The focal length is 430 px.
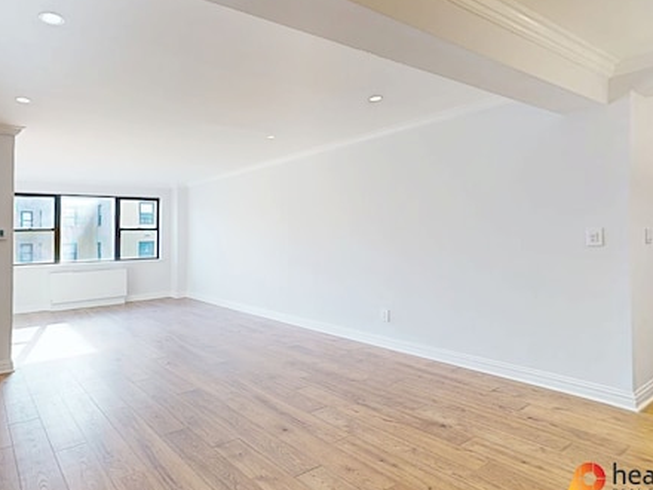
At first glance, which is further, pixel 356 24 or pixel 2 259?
pixel 2 259

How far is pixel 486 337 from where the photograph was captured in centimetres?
380

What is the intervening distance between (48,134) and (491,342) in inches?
180

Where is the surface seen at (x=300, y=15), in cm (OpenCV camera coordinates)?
(-11, -89, 165)

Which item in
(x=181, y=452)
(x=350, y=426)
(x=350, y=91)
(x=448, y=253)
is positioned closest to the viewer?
(x=181, y=452)

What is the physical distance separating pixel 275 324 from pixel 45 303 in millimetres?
4007

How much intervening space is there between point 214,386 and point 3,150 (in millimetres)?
2856

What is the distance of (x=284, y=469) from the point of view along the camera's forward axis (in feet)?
7.04

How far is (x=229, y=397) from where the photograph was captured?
10.1ft

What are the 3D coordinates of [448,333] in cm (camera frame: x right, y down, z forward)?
(109, 80, 403)

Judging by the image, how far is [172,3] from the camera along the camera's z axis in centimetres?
188

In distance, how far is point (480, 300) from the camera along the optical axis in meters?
3.83

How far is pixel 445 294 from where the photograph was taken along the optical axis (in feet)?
13.3

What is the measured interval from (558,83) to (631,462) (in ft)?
6.87

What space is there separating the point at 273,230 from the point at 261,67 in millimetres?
3503

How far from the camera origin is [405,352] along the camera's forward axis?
14.2 ft

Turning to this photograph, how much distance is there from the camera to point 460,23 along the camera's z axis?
2.04m

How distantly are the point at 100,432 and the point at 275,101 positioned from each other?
262 centimetres

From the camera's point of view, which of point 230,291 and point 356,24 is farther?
point 230,291

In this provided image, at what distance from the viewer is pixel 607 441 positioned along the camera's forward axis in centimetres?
261

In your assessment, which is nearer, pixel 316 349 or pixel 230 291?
pixel 316 349

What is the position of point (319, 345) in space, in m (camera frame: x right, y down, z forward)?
(-0.09, 1.08, 4.61)

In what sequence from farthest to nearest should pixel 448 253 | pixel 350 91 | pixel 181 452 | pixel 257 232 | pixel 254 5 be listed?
pixel 257 232
pixel 448 253
pixel 350 91
pixel 181 452
pixel 254 5
